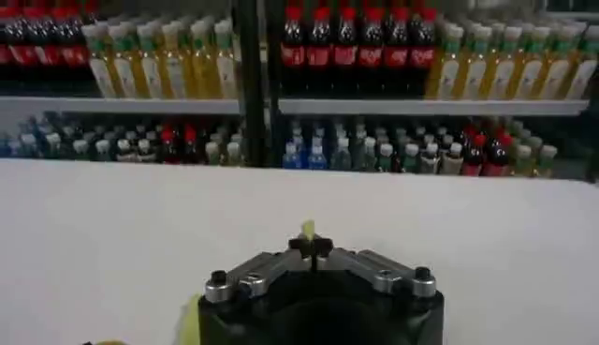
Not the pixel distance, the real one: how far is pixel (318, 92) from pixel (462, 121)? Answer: 55.3 cm.
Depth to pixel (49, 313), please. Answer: 24.1 cm.
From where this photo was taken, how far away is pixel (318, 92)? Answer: 91.5 cm.
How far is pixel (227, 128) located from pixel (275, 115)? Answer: 29.0 cm.
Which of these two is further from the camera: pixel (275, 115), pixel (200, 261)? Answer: Pixel (275, 115).
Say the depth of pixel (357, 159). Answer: 99.7 cm.
